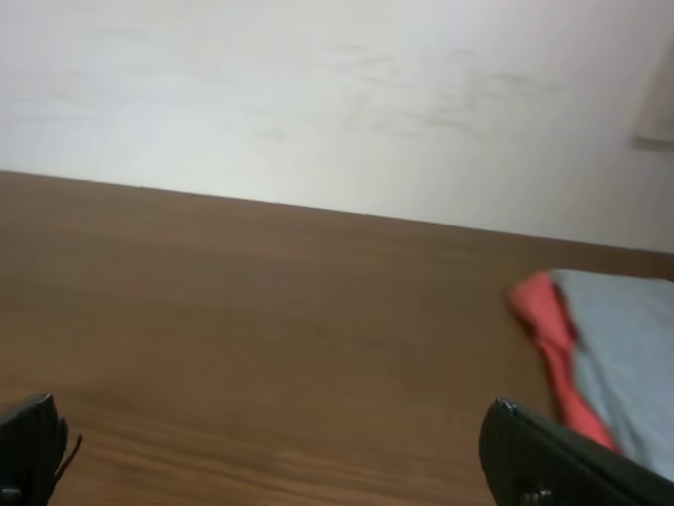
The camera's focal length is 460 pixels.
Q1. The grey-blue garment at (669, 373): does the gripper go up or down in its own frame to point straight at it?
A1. down

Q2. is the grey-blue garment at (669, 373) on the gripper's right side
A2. yes

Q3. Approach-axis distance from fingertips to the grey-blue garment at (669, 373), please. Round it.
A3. roughly 20 centimeters

